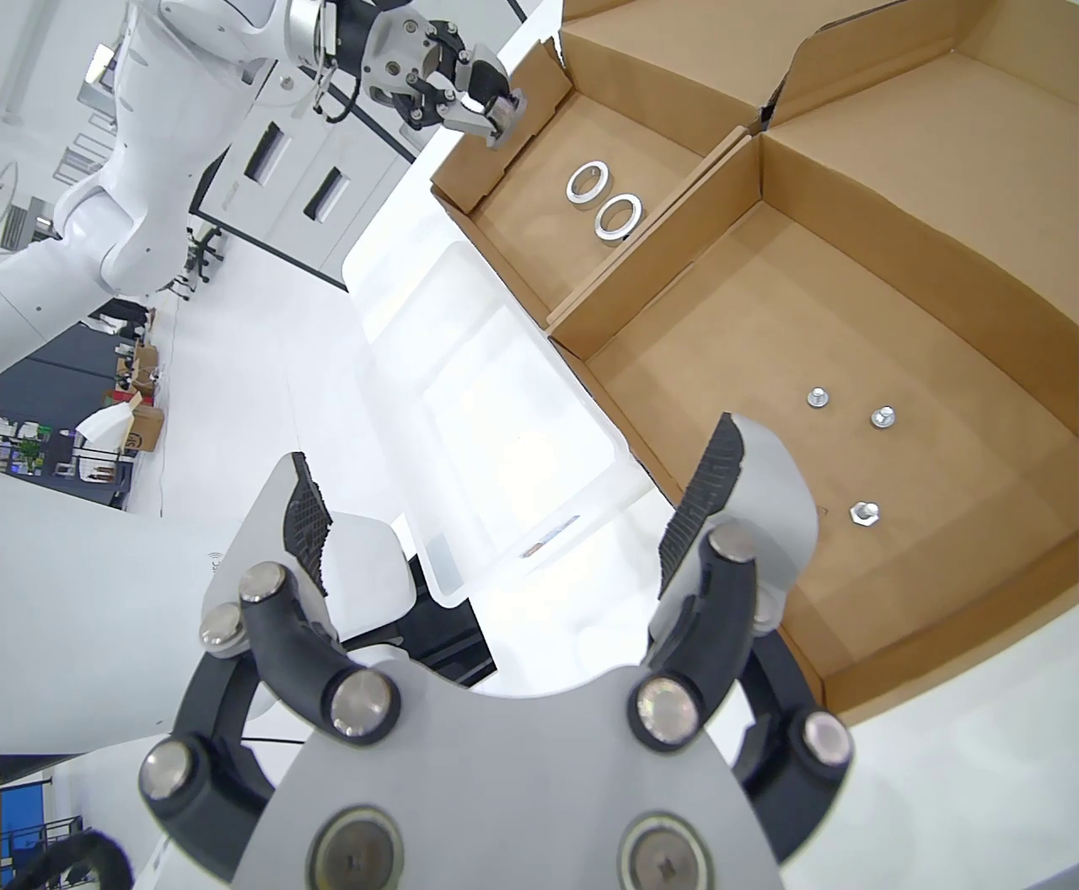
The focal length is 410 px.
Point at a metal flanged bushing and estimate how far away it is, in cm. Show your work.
Position in the image: (616, 202)
Edges: (599, 238), (637, 195)
Size in the image = √((637 - 599)² + (238 - 195)²) = 57 px
Physical size ≈ 5.4 cm
Distance = focal length · physical size / size in the image = 410 · 5.4 / 57 = 38.8 cm
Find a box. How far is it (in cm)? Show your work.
Position in the image: (147, 421)
Edges: (139, 450), (151, 406)
Size in the image = √((151 - 139)² + (450 - 406)²) = 46 px
Physical size ≈ 43.0 cm
Distance = focal length · physical size / size in the image = 410 · 43.0 / 46 = 383.3 cm
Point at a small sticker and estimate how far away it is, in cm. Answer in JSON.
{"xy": [571, 520], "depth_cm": 33.1}
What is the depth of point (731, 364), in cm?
31.7
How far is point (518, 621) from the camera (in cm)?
38.5
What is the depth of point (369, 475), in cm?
176.6
